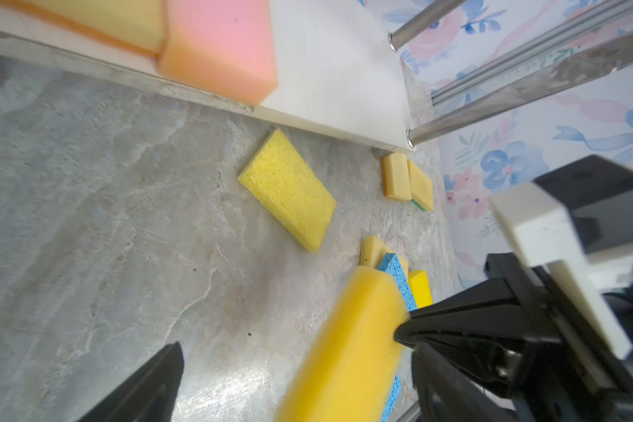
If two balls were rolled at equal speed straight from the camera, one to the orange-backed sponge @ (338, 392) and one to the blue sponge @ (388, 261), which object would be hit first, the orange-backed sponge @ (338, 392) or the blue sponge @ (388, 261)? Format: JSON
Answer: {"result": "the orange-backed sponge"}
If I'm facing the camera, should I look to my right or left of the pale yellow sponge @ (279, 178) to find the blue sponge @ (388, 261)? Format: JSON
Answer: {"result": "left"}
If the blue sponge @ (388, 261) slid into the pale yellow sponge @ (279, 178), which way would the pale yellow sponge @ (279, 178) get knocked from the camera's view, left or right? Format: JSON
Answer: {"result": "left"}
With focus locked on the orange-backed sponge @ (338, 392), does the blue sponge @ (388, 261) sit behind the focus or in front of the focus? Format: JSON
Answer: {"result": "behind the focus"}
